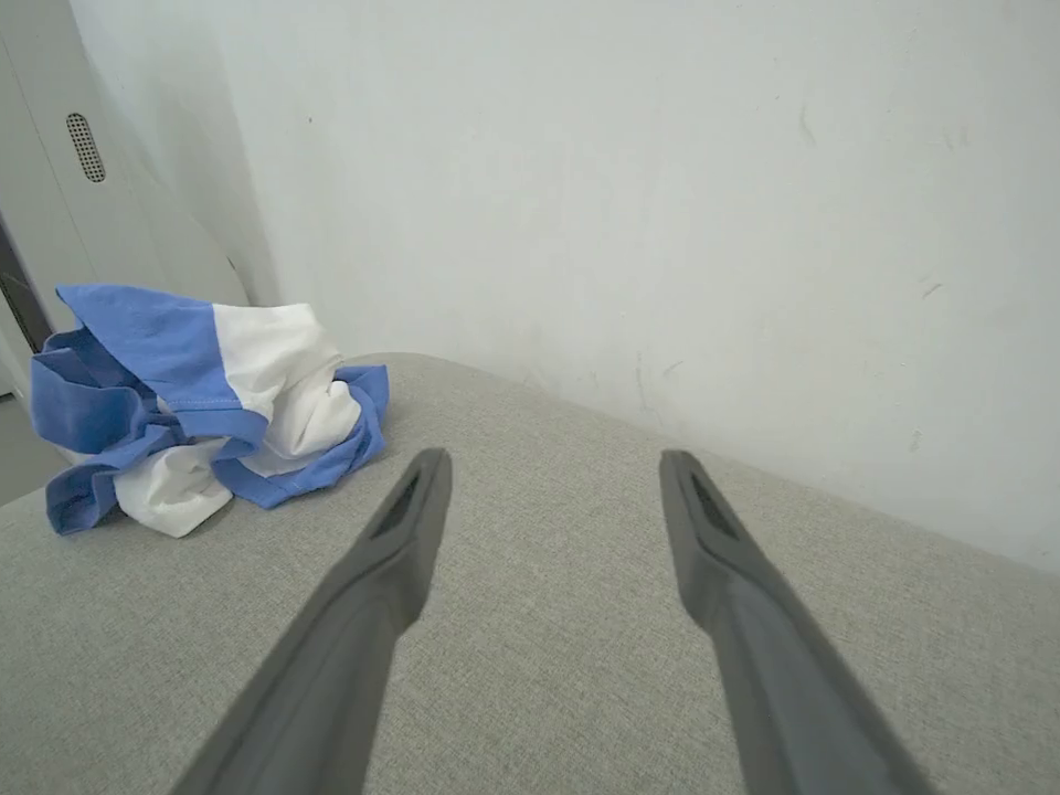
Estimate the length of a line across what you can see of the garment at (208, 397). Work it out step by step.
Actual size ≈ 14.1 cm
Endpoints: (205, 518), (211, 303)
Size in pixels = √((211 - 205)² + (518 - 303)²) = 215 px
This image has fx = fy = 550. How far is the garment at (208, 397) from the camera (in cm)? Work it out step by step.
Depth = focal length · actual size / size in pixels = 550 · 14.1 / 215 = 36.1 cm
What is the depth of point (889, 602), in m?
0.289
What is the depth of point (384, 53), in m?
0.619
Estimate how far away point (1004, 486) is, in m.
0.429
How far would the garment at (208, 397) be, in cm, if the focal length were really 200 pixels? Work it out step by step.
Depth = focal length · actual size / size in pixels = 200 · 14.1 / 215 = 13.1 cm
